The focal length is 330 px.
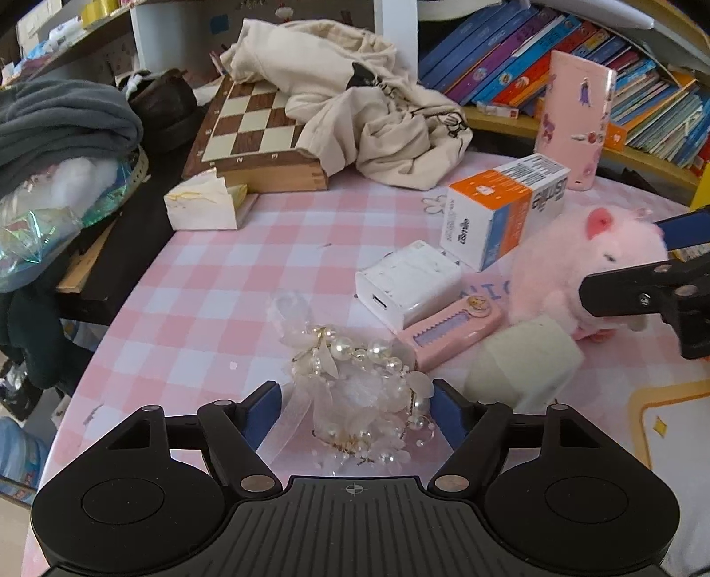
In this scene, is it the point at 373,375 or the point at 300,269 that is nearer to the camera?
the point at 373,375

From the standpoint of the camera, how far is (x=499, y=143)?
402 mm

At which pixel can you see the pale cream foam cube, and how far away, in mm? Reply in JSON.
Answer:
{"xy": [524, 364], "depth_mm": 119}

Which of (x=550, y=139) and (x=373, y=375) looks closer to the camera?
(x=373, y=375)

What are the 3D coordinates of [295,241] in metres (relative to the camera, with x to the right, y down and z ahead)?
(-0.050, -0.052, 0.261)

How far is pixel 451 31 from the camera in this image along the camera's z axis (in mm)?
339

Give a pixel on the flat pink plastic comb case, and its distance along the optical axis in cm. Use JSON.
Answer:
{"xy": [448, 331], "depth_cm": 17.7}

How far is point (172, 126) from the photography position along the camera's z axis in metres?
0.295

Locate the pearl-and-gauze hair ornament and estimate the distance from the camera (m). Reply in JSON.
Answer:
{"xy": [360, 377], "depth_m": 0.143}

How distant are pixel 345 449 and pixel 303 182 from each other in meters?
0.251

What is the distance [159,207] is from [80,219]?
0.086 metres

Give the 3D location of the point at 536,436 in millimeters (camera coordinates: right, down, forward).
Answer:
(54, 39, 84)

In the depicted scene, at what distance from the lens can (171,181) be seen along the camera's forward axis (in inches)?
11.48

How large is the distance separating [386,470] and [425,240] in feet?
0.589

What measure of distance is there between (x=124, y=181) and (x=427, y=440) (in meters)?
0.358

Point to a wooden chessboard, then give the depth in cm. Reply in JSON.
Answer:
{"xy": [253, 133], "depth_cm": 28.6}

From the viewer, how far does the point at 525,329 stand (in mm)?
128

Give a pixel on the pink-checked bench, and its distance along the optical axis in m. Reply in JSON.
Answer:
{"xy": [213, 284], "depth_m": 0.231}

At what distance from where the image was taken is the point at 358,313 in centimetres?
20.8

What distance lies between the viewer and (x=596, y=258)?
11.8 cm

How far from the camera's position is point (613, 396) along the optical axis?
0.153 m

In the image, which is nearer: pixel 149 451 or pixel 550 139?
pixel 149 451
